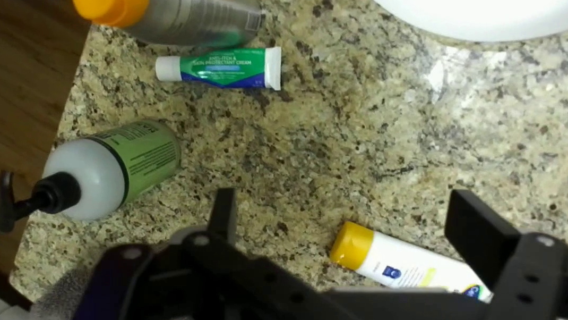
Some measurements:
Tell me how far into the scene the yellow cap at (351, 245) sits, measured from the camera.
34.9 cm
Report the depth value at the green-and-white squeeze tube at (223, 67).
34.3 cm
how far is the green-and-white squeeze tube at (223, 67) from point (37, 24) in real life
145.4 cm
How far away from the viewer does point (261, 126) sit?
37.3 cm
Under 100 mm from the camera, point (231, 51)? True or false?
false
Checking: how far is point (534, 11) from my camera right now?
29.9 cm
